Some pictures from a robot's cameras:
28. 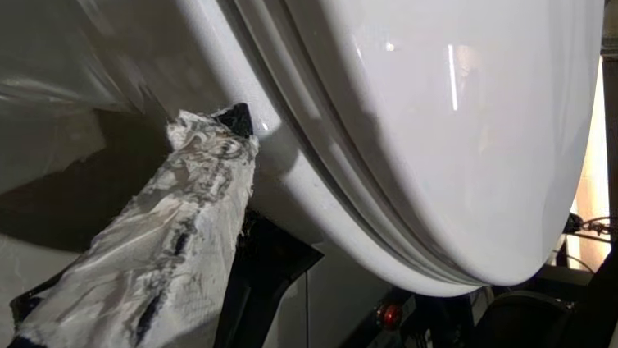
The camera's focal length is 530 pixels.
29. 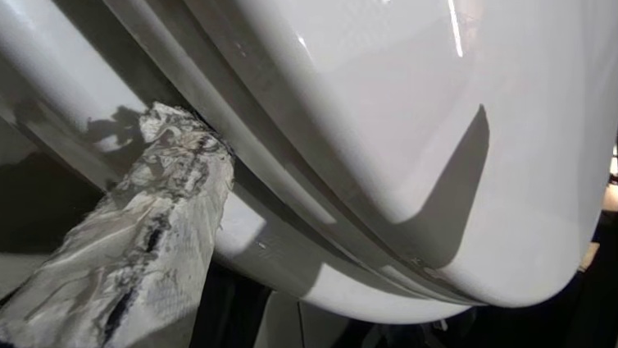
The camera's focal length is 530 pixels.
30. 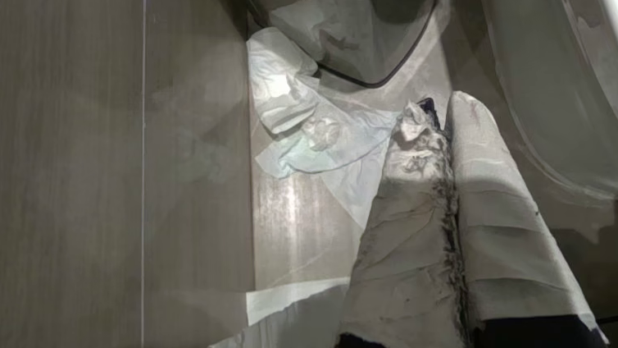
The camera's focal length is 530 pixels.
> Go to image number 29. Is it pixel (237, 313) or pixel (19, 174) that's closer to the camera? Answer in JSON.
{"estimate": "pixel (237, 313)"}
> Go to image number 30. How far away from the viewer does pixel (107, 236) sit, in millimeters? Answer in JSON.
{"estimate_mm": 403}
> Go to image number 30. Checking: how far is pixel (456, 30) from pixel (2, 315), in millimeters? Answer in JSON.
{"estimate_mm": 613}
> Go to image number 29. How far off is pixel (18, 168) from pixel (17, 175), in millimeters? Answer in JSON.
{"estimate_mm": 7}
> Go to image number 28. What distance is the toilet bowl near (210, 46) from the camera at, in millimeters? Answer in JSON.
{"estimate_mm": 184}
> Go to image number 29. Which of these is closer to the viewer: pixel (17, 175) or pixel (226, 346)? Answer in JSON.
{"estimate": "pixel (226, 346)"}
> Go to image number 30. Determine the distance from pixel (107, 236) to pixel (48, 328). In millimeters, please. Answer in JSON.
{"estimate_mm": 77}
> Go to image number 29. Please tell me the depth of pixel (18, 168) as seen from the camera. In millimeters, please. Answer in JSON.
{"estimate_mm": 528}
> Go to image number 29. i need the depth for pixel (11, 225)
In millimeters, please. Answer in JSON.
{"estimate_mm": 527}
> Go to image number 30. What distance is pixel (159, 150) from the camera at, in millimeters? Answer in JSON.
{"estimate_mm": 487}
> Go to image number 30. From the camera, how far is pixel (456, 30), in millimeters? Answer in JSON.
{"estimate_mm": 722}
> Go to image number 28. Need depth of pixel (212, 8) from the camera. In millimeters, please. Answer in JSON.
{"estimate_mm": 177}
